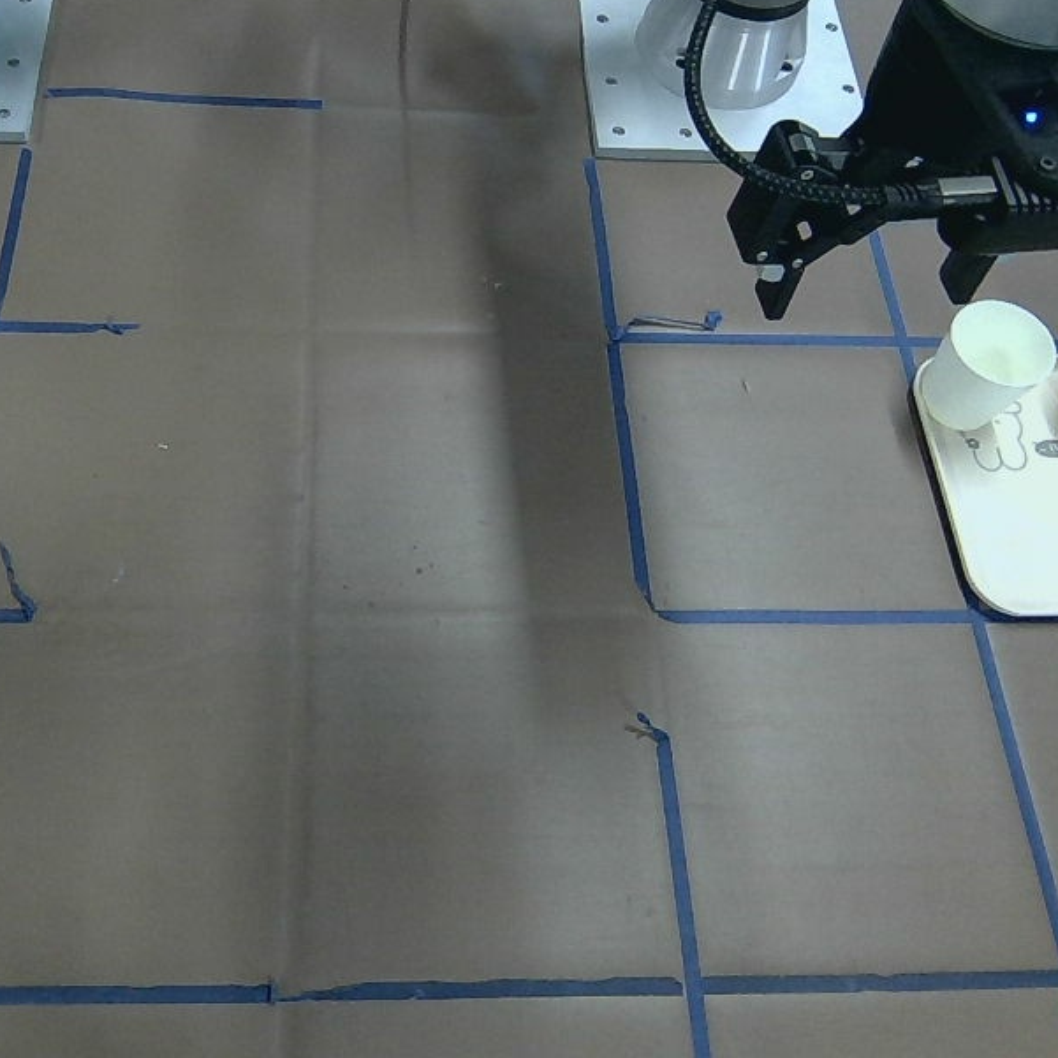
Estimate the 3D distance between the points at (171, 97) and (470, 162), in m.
0.272
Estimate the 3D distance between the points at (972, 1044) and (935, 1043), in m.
0.023
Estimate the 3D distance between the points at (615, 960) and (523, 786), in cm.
11.7
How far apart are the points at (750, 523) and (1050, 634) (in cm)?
21.9
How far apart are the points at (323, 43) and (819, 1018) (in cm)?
88.1
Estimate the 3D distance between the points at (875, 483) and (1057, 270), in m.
0.281
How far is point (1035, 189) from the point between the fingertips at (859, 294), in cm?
18.0
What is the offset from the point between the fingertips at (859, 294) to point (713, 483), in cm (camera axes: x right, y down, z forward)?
1.5, 10.3, 33.6
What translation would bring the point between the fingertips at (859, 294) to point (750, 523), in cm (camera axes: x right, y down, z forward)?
3.9, 13.2, 32.3
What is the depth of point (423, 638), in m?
0.852
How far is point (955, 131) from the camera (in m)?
0.454
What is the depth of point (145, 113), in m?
1.076
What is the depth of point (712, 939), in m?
0.761
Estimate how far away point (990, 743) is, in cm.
83.2
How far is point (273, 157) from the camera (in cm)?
105.3
